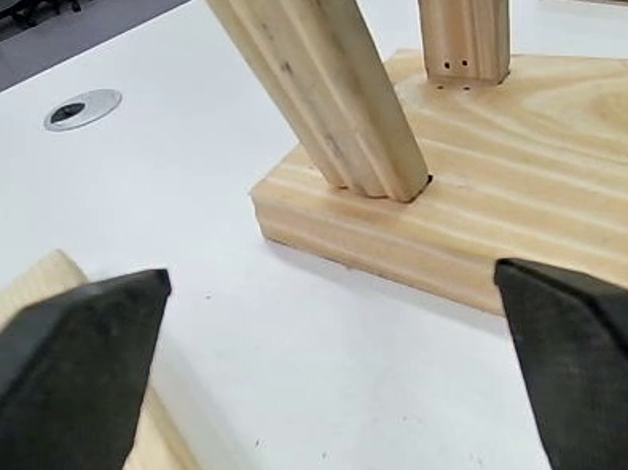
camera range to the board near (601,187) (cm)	17.0
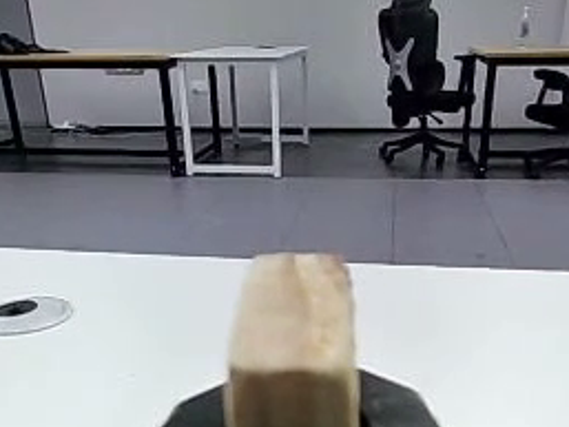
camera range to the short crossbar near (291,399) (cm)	6.2
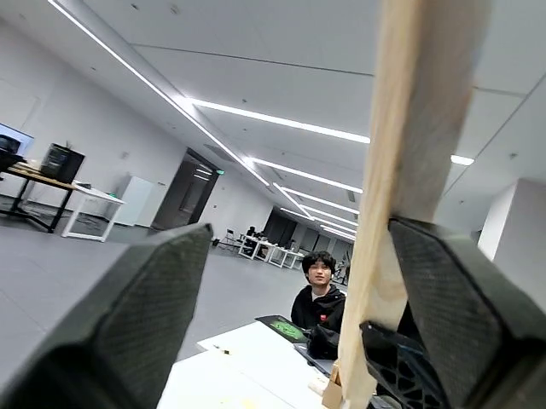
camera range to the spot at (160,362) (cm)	6.6
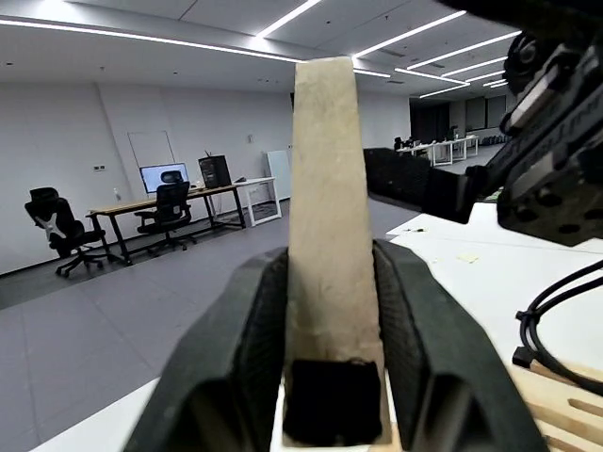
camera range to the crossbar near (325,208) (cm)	9.7
